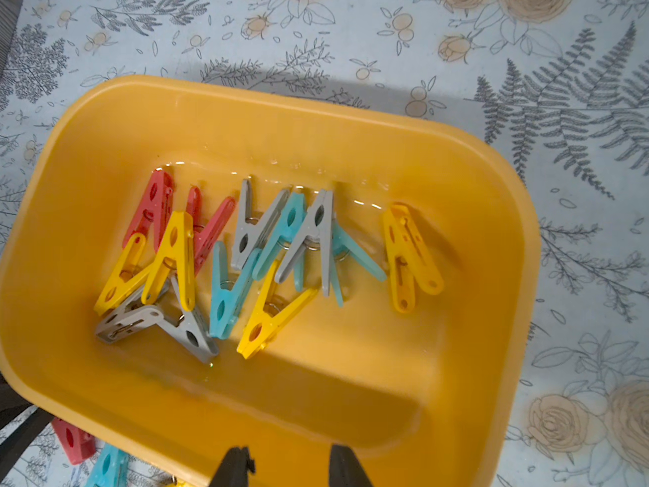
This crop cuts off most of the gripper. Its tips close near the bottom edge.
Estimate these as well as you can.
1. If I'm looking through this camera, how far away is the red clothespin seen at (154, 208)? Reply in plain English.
The red clothespin seen at (154, 208) appears at a camera distance of 0.226 meters.
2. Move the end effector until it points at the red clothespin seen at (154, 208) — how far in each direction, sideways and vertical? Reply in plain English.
To aim the arm at the red clothespin seen at (154, 208), jog it 0.091 meters left and 0.024 meters up.
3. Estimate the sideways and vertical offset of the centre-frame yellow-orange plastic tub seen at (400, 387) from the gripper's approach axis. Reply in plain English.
Aligning the claw with the centre-frame yellow-orange plastic tub seen at (400, 387) in gripper coordinates takes 0.062 meters right and 0.049 meters down.
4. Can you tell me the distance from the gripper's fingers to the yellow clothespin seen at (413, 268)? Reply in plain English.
From the end effector fingertips to the yellow clothespin seen at (413, 268) it is 0.122 meters.
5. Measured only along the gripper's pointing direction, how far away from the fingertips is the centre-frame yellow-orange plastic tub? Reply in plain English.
The gripper's remaining advance to be level with the centre-frame yellow-orange plastic tub is 0.080 meters.
